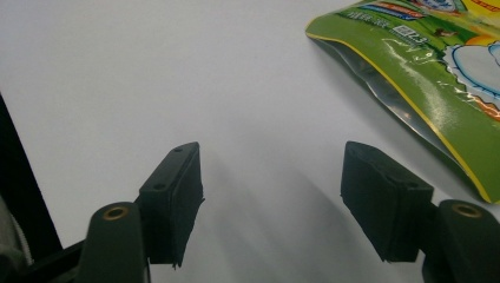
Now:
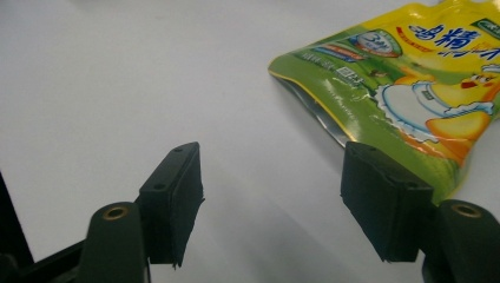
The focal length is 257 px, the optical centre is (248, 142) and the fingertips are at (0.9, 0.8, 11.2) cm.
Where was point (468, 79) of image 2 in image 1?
out of view
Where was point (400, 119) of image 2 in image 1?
[477, 85]
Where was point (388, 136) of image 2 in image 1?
[461, 105]
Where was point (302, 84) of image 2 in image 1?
[351, 45]
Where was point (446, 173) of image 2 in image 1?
out of view
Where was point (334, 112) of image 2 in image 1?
[392, 77]
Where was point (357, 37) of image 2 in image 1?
out of view
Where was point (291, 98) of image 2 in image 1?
[333, 62]
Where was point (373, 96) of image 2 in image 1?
[440, 57]
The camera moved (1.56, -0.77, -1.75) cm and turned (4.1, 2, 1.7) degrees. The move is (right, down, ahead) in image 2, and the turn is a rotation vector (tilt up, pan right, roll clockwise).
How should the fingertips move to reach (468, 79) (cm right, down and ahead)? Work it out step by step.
Same point in image 1: out of view, so can't triangulate
Depth by eye ≈ 15.0 cm
Right of the camera ≈ 13.0 cm
Down from the camera ≈ -3.7 cm
Offset = (right, down, depth) − fingertips = (13.0, -3.7, 15.0) − (0.9, 0.8, 11.2) = (12.1, -4.5, 3.8) cm
Would the fingertips close on that exact spot? no
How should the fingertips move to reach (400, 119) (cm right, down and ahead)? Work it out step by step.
Same point in image 1: (477, 85)
Lens distortion: small
Corrected for the turn = (477, 85) rotated by (-4.1, -2, -1.7) degrees = (457, 99)
Disparity in x = 457 − 400 = 57 px
Pixels from centre = 457 − 248 = 209 px
Depth = (focal length × move right − pixels from centre × move ahead) / disparity = (257 × 1.56 − 209 × (-1.75)) / 57 = (400.92 − (-365.75)) / 57 = 766.67 / 57 = 13.5 cm
Right of the camera = (x − centre x) × depth / focal length = (400 − 248) × 13.5 / 257 = 8.0 cm
Down from the camera = (y − centre y) × depth / focal length = (119 − 142) × 13.5 / 257 = -1.2 cm
Offset = (right, down, depth) − fingertips = (8.0, -1.2, 13.5) − (0.9, 0.8, 11.2) = (7.1, -2.0, 2.3) cm
Would the fingertips close on that exact spot? no
